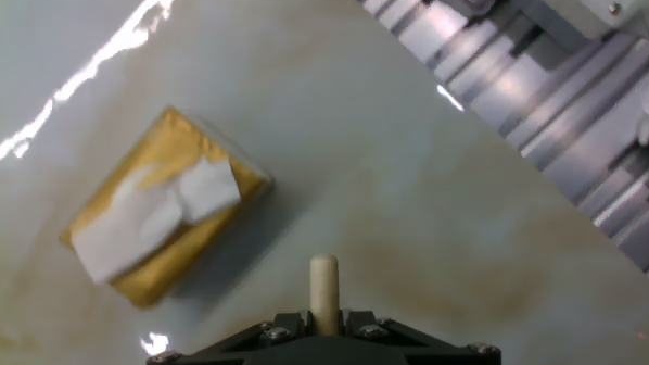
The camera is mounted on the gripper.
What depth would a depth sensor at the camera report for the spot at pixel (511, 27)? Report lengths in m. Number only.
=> 0.381
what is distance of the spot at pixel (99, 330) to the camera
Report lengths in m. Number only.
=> 0.417
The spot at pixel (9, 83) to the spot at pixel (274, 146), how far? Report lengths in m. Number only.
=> 0.232
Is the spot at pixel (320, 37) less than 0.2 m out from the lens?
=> No.
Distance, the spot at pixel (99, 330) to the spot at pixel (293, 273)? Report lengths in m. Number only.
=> 0.172
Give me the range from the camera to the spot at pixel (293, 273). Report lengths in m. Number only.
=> 0.399
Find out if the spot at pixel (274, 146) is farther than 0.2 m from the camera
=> Yes.
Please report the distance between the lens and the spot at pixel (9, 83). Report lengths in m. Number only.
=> 0.420
